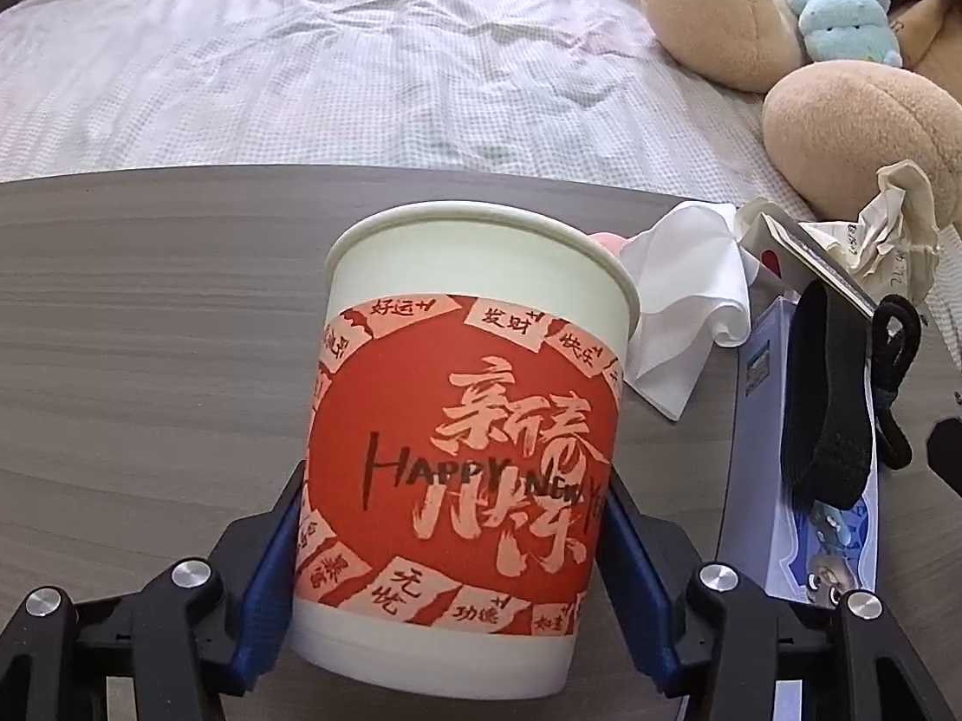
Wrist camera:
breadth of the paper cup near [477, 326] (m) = 0.05
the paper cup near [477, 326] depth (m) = 0.09
